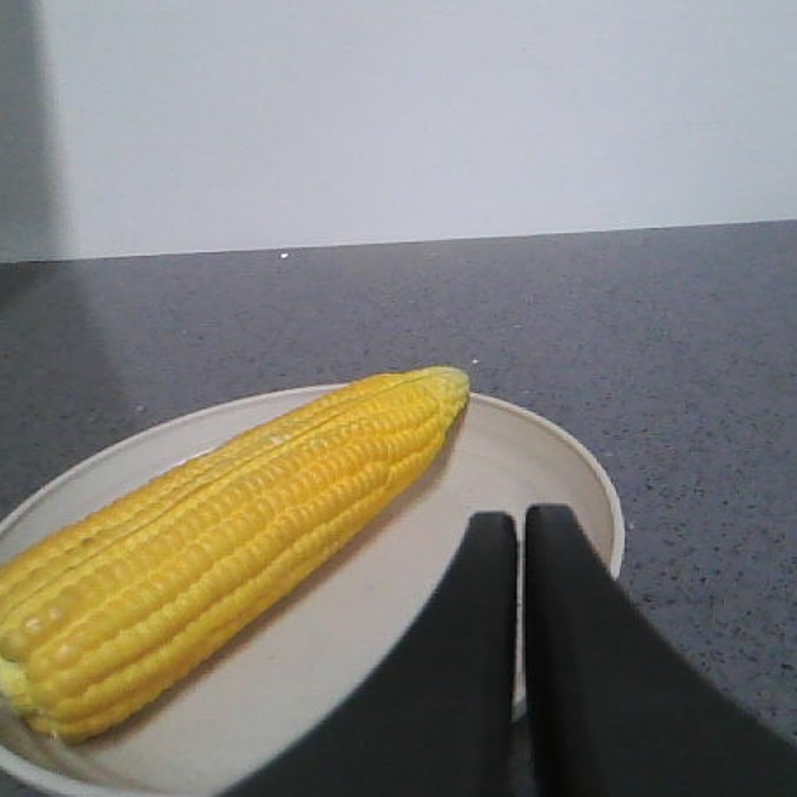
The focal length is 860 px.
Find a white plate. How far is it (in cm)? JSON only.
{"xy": [279, 677], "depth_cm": 23.4}
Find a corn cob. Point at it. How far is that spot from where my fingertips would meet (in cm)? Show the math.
Where the fingertips would meet: at (522, 557), depth ≈ 12.0 cm
Corn cob: at (124, 599), depth ≈ 21.5 cm
Ahead = object depth - fingertip depth = 21.5 - 12.0 = 9.5 cm
Right of the fingertips ≈ -9.9 cm
Down from the fingertips ≈ 3.4 cm
Total distance = sqrt(ahead^2 + right^2 + down^2) = sqrt(9.5^2 + (-9.9)^2 + 3.4^2) = 14.1 cm
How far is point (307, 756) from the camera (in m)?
0.061
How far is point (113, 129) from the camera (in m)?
0.611
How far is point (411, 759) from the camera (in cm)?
6.1
